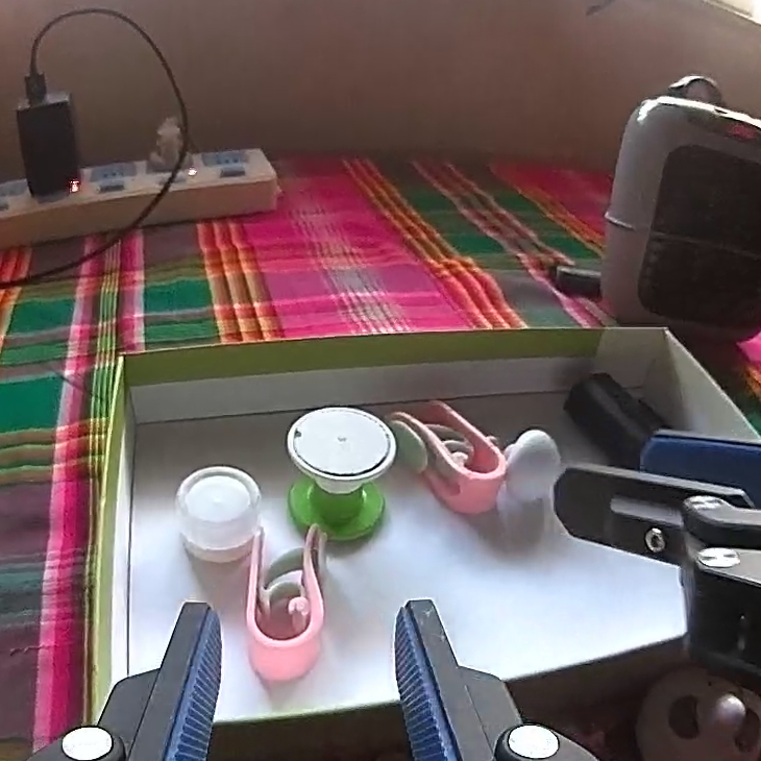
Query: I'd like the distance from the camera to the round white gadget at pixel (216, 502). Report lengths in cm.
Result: Approximately 20 cm
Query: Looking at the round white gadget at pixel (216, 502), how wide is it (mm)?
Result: Approximately 25 mm
